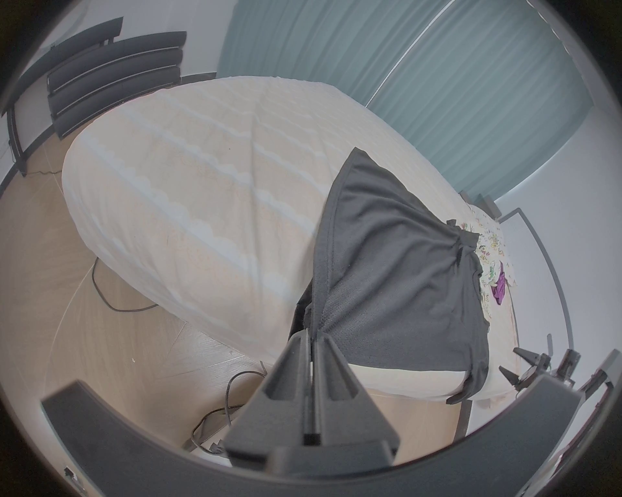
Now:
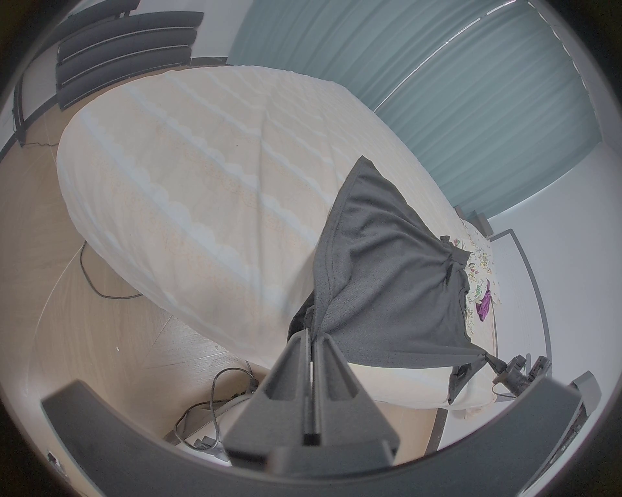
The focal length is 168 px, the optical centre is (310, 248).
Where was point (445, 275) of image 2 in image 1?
[455, 259]
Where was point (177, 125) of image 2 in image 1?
[171, 136]
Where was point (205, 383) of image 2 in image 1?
[221, 389]
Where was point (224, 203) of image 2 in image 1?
[220, 199]
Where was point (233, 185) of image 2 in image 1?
[227, 183]
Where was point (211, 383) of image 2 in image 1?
[226, 388]
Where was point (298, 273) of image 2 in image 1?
[297, 260]
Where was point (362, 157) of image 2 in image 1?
[355, 149]
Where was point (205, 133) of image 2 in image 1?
[199, 140]
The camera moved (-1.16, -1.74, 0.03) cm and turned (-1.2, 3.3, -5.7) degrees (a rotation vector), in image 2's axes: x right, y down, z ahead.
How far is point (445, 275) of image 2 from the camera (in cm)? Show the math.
In image 1: (455, 259)
Lens distortion: too large to triangulate
Depth ≈ 37.3 cm
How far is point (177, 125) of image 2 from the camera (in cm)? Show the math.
In image 1: (171, 136)
Lens distortion: too large to triangulate
Depth ≈ 13.8 cm
